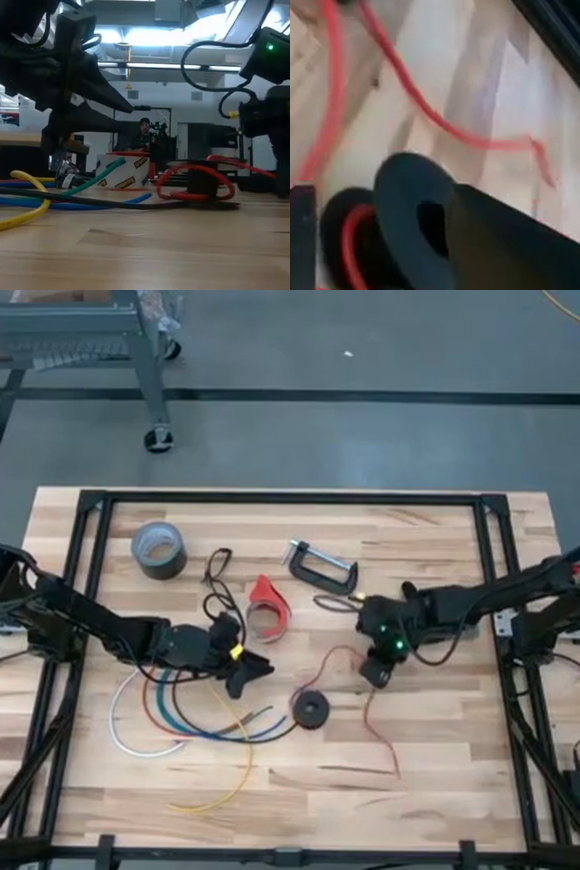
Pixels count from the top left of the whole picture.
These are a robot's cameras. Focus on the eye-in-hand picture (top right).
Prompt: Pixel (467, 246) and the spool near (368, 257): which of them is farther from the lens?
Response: The spool near (368, 257), it's more distant.

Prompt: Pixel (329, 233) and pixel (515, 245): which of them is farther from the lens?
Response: Pixel (329, 233), it's more distant.

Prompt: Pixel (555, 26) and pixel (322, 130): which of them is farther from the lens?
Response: Pixel (555, 26), it's more distant.

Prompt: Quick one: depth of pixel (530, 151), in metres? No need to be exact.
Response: About 0.43 metres from the camera.

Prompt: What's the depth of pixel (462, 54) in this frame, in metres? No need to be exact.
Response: Roughly 0.41 metres.

